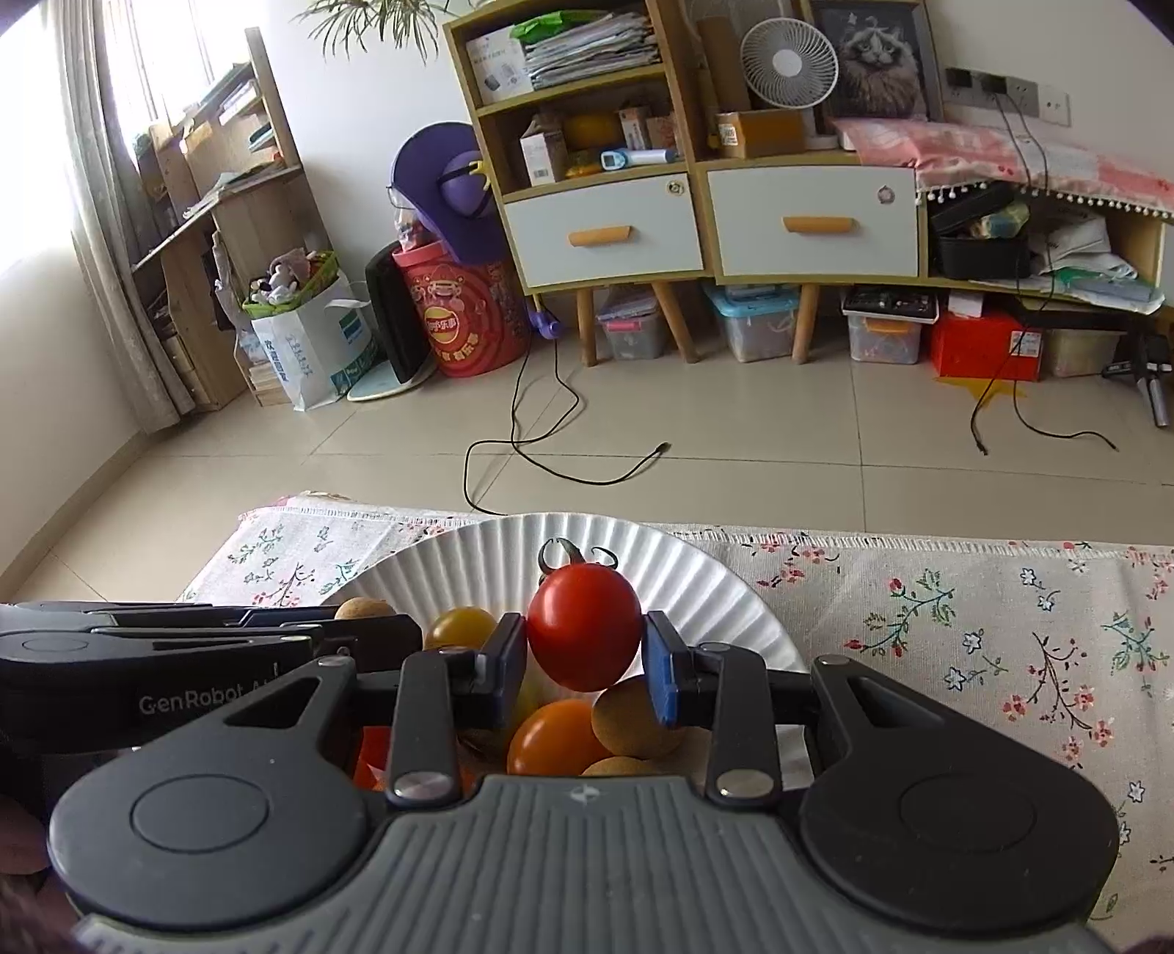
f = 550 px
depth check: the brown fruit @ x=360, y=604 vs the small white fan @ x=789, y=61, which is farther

The small white fan.

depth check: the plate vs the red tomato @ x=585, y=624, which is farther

The plate.

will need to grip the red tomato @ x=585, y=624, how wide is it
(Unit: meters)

Roughly 0.029 metres.

